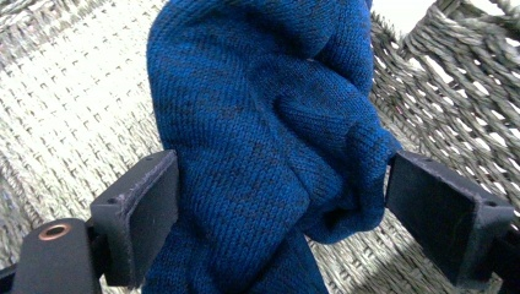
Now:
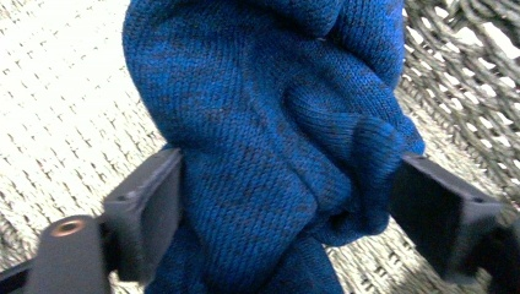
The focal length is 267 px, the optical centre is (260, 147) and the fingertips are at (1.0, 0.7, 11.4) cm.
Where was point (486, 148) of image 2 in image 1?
[445, 157]
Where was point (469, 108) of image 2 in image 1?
[427, 122]
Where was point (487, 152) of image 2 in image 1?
[446, 160]
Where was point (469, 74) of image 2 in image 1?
[422, 93]
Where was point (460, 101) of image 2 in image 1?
[420, 116]
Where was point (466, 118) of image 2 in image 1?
[426, 130]
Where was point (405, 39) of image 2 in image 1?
[374, 65]
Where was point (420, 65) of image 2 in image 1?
[387, 86]
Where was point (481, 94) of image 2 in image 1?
[433, 111]
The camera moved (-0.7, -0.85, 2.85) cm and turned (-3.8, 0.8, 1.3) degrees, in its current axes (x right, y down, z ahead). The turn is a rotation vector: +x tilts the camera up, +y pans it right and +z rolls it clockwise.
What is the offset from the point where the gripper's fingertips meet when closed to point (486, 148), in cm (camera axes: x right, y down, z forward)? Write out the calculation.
Same point in image 1: (445, 157)
Lens distortion: small
Corrected for the turn = (445, 157) rotated by (3.8, -0.8, -1.3) degrees = (440, 135)
Disparity in x = 440 − 486 = -46 px
Pixels from centre = 440 − 260 = 180 px
Depth = (focal length × move right − pixels from centre × move ahead) / disparity = (267 × (-0.7) − 180 × 2.85) / (-46) = (-186.9 − 513) / (-46) = -699.9 / (-46) = 15.2 cm
Right of the camera = (x − centre x) × depth / focal length = (486 − 260) × 15.2 / 267 = 12.9 cm
Down from the camera = (y − centre y) × depth / focal length = (148 − 147) × 15.2 / 267 = 0.1 cm
Offset = (right, down, depth) − fingertips = (12.9, 0.1, 15.2) − (1.0, 0.7, 11.4) = (11.9, -0.6, 3.8) cm
Between the fingers? no
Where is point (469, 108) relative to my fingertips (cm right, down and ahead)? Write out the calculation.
Same point in image 1: (427, 122)
Lens distortion: small
Corrected for the turn = (427, 122) rotated by (3.8, -0.8, -1.3) degrees = (423, 101)
Disparity in x = 423 − 469 = -46 px
Pixels from centre = 423 − 260 = 163 px
Depth = (focal length × move right − pixels from centre × move ahead) / disparity = (267 × (-0.7) − 163 × 2.85) / (-46) = (-186.9 − 464.55) / (-46) = -651.45 / (-46) = 14.2 cm
Right of the camera = (x − centre x) × depth / focal length = (469 − 260) × 14.2 / 267 = 11.1 cm
Down from the camera = (y − centre y) × depth / focal length = (108 − 147) × 14.2 / 267 = -2.1 cm
Offset = (right, down, depth) − fingertips = (11.1, -2.1, 14.2) − (1.0, 0.7, 11.4) = (10.1, -2.8, 2.8) cm
Between the fingers? no
